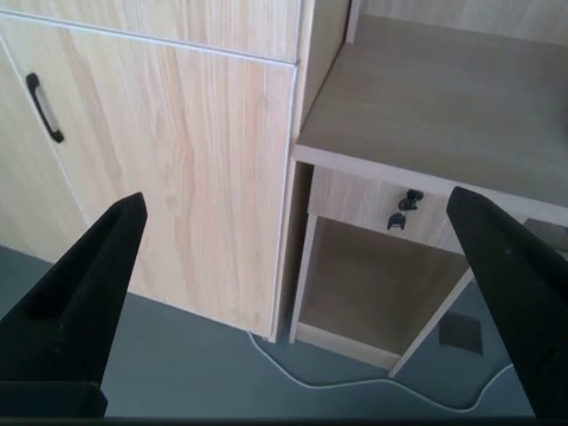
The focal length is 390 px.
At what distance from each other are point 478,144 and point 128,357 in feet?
3.285

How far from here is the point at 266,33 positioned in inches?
17.60

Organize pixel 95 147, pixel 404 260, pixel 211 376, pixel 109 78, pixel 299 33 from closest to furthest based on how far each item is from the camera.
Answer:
1. pixel 299 33
2. pixel 109 78
3. pixel 95 147
4. pixel 211 376
5. pixel 404 260

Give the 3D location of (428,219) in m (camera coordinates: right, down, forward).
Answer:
(0.214, 0.011, 0.588)

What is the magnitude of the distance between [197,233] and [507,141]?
567 mm

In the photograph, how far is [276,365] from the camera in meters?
1.054

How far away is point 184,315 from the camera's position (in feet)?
3.723

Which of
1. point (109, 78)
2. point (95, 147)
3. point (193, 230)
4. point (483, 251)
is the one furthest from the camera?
point (193, 230)

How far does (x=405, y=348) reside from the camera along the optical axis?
37.25 inches

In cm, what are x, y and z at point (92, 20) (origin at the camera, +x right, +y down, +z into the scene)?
(-25.5, -25.6, 49.7)

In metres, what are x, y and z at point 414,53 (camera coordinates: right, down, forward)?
(0.238, -0.292, 0.728)

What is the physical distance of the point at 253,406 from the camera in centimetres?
98.8

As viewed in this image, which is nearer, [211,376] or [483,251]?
[483,251]

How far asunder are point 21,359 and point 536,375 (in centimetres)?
10.9

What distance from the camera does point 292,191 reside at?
0.623 m

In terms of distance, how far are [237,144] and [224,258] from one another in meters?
0.325

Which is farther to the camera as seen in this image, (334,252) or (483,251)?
(334,252)

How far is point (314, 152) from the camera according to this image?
1.796 ft

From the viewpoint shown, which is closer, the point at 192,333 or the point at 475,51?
the point at 475,51

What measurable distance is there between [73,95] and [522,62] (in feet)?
2.580

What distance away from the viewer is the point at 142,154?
0.664 meters

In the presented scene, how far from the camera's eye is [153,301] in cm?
115.9

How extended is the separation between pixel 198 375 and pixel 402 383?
1.813ft
